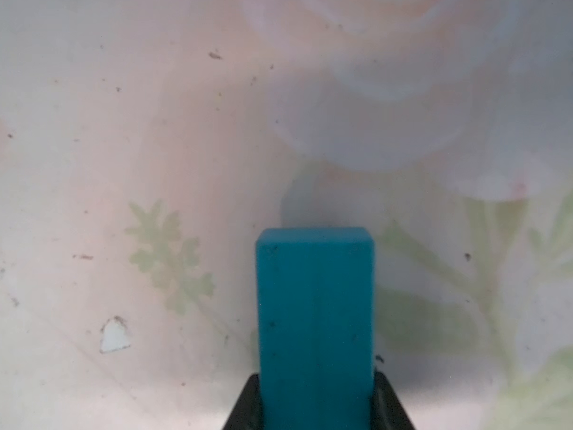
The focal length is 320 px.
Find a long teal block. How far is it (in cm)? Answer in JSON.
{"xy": [315, 265], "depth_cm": 7.6}
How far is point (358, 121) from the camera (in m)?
0.094
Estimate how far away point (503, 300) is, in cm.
9.9
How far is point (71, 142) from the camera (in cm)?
9.6
